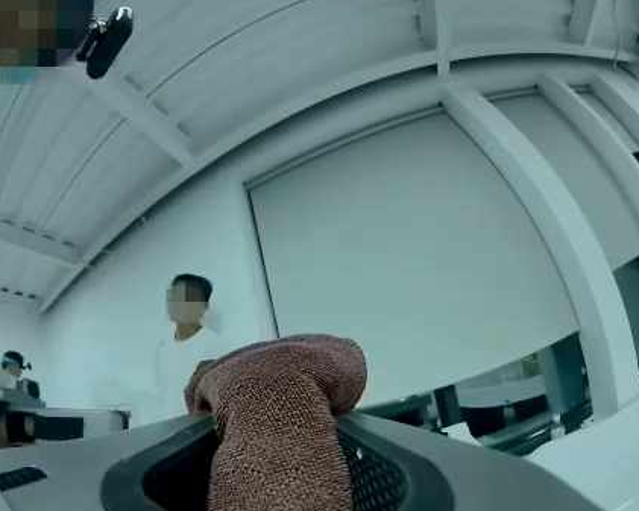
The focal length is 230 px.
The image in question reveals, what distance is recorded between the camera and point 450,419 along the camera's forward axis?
877 mm

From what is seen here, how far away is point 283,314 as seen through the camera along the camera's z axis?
1190mm

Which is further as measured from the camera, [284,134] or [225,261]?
[284,134]

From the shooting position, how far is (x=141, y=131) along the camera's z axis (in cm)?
111.6

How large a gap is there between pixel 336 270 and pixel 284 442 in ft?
3.82

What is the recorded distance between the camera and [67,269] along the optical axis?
5.133 ft

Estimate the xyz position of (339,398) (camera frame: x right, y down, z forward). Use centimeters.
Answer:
(1.0, 5.6, 8.2)

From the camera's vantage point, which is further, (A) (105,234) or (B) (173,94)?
(A) (105,234)

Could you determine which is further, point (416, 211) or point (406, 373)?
point (416, 211)

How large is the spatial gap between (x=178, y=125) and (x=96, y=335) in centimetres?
184.5

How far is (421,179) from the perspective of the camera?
1.32m

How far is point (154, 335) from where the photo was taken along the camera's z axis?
3.761 ft

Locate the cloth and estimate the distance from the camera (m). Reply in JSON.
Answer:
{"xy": [281, 446], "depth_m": 0.056}

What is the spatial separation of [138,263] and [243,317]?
3.658ft

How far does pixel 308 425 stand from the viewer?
0.06 meters

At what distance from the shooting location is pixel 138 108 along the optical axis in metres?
1.03

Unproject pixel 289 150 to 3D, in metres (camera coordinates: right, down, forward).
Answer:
(-0.183, -0.707, 1.511)

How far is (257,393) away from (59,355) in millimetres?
3241
